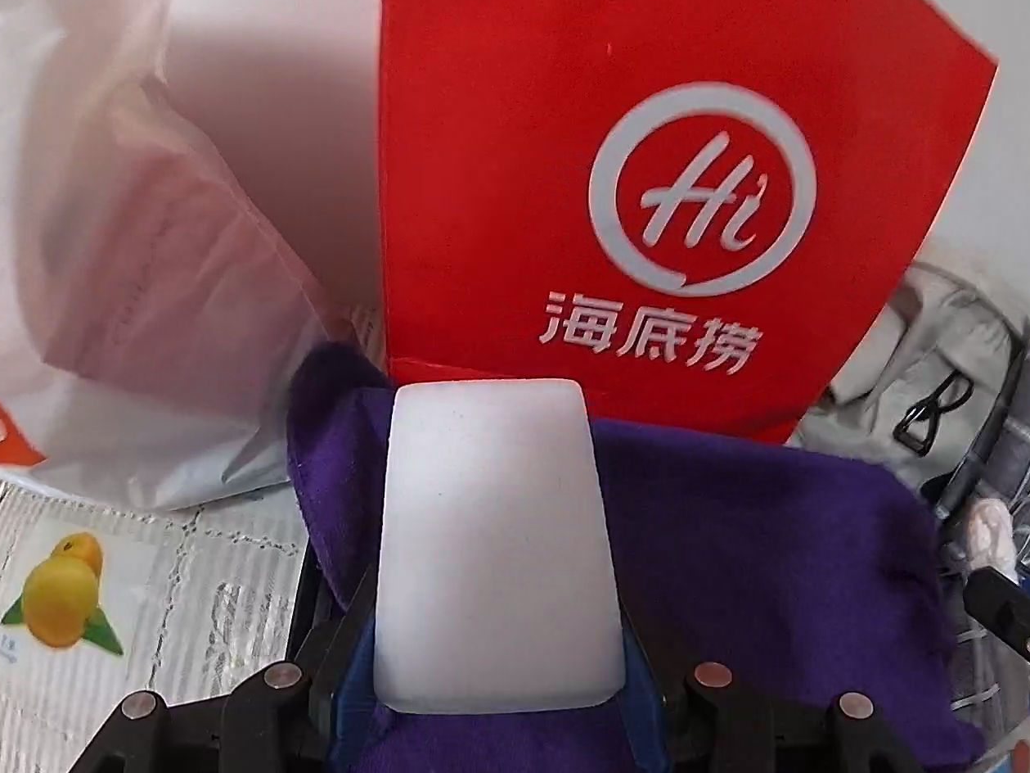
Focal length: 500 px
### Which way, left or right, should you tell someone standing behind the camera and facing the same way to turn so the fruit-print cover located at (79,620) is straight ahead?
Left.

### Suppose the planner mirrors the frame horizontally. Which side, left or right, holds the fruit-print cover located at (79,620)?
Right.

